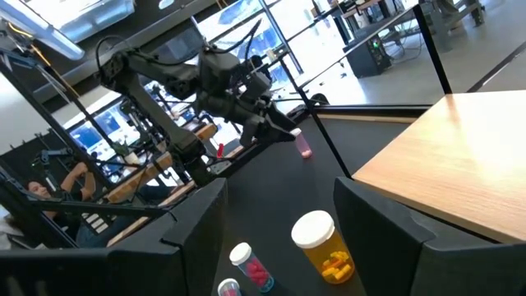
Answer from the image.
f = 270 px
How wide is the white cap @ (313, 229), for grasping purposes? A rough figure will do. -> About 4 cm.
Estimate the distance from the camera to the pink bottle. A rough figure will do. -> About 59 cm.
Camera distance of the white cap @ (313, 229)? A rough figure will do. -> About 26 cm.
